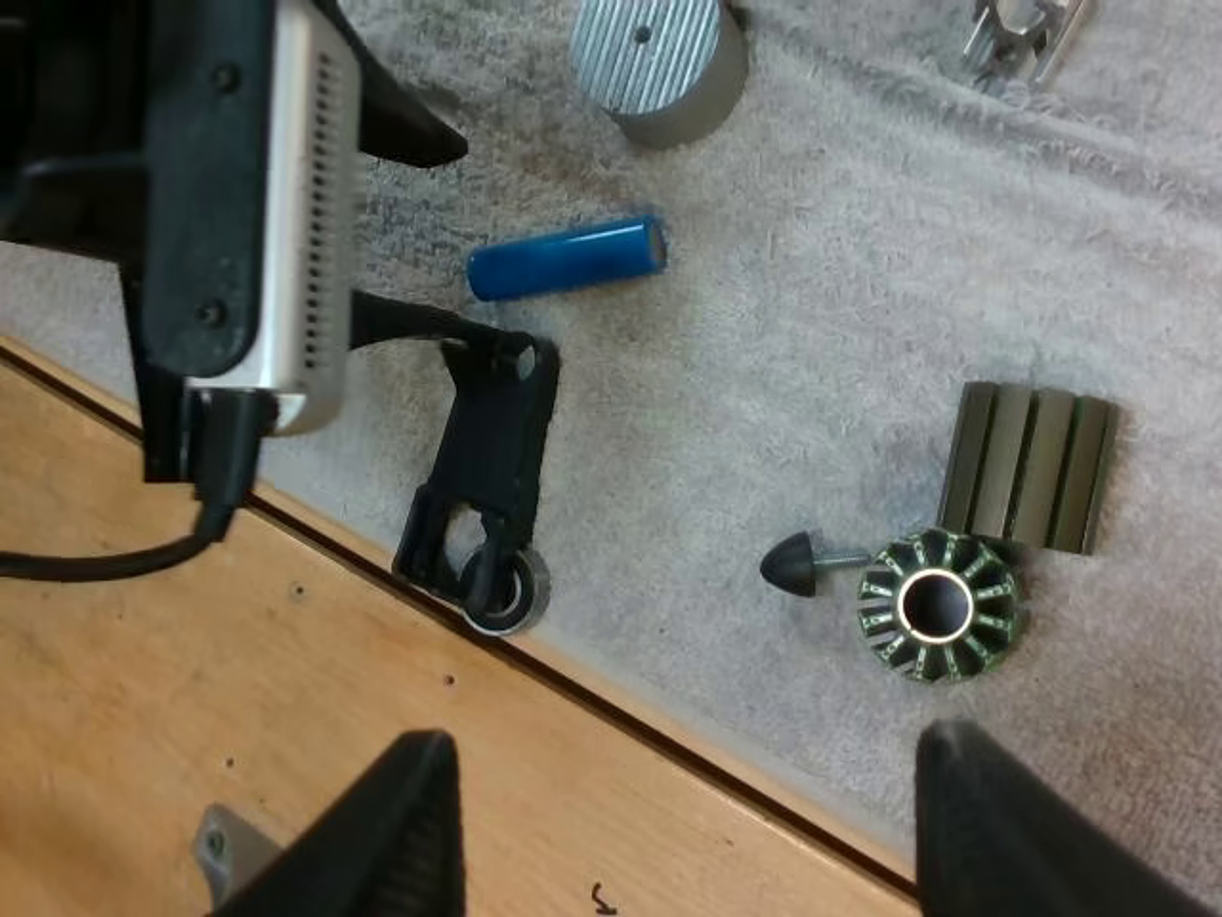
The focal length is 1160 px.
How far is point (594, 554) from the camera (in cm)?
37.8
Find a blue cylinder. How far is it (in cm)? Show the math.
Position in the image: (621, 249)
Edges: (468, 279), (663, 241)
Size in pixels = √((663 - 468)² + (279 - 241)²) = 199 px
Physical size ≈ 6.7 cm
Depth = focal length × physical size / size in pixels = 1160 × 6.7 / 199 = 39.1 cm
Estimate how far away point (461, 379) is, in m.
0.386
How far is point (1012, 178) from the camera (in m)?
0.335
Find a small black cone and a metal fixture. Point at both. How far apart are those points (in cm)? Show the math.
Small black cone: at (787, 564), depth ≈ 33.9 cm
Metal fixture: at (940, 612), depth ≈ 30.0 cm
Offset across the image ≈ 3.5 cm
Depth offset = 33.9 - 30.0 = 3.9 cm
Straight-line distance = √(offset across the image² + depth offset²) = √(3.5² + 3.9²) = 5.2 cm
